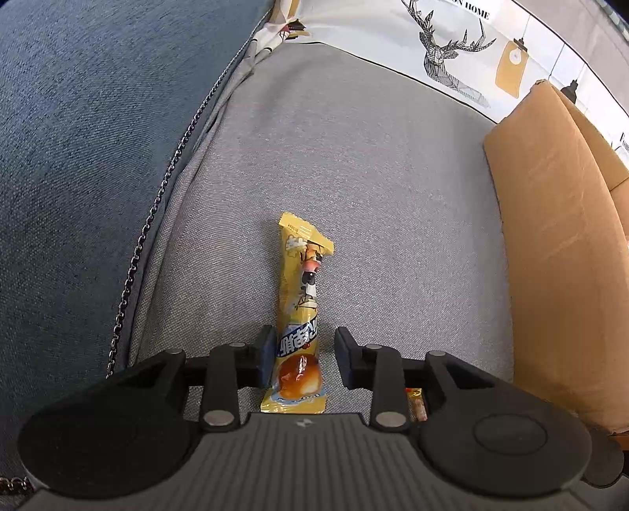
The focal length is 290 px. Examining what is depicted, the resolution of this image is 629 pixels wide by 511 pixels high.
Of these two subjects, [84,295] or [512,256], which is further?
[512,256]

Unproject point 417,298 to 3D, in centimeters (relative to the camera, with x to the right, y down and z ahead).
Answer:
(8.0, 2.6, 20.1)

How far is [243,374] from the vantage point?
93 mm

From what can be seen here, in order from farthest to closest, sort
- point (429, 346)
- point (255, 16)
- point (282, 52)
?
1. point (282, 52)
2. point (255, 16)
3. point (429, 346)

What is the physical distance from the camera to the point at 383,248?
21.0 cm

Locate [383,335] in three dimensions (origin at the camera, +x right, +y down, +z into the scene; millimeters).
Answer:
(51, 47, 186)

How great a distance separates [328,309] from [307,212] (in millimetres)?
71

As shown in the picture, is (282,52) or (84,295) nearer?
(84,295)

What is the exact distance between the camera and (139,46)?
0.084 m

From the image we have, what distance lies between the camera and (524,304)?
210mm

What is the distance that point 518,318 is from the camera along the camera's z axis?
0.213 metres

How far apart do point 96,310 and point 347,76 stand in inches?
12.80

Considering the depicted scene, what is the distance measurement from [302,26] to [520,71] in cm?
40.6

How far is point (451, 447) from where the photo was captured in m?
0.047

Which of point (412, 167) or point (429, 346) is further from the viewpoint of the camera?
point (412, 167)

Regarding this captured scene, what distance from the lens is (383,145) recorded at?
0.826 ft

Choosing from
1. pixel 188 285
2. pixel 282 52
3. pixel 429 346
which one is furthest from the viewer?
pixel 282 52

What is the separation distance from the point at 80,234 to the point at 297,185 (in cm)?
16.0

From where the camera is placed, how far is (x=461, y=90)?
0.342m

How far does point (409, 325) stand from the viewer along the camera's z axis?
19.2 centimetres

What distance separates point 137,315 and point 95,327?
4.9cm

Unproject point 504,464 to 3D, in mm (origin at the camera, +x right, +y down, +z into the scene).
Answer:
(40, 41, 38)

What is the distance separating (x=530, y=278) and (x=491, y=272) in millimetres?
41
